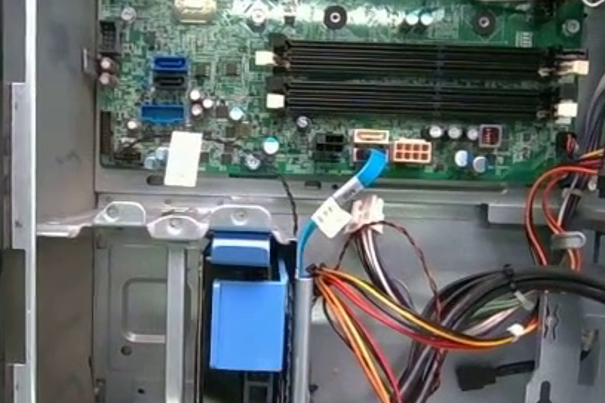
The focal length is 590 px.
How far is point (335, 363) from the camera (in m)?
0.325
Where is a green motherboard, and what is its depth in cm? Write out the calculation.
Location: (286, 17)
Opposite edges: (101, 15), (581, 28)
Span in pixels = √((581 − 101)² + (28 − 15)²) = 480 px
Physical span ≈ 24.2 cm
Distance = focal length × physical span / span in pixels = 590 × 24.2 / 480 = 29.7 cm
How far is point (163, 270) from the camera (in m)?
0.325
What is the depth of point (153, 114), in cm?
29.9
